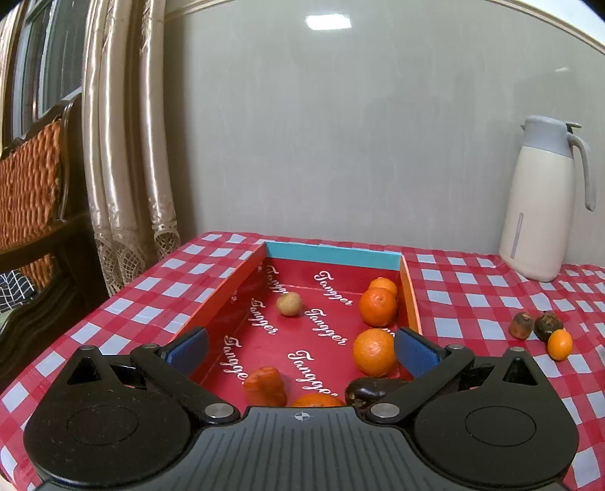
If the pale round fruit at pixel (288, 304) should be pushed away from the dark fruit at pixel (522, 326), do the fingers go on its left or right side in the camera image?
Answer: right
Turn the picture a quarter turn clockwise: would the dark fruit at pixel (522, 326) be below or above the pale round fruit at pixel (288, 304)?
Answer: below
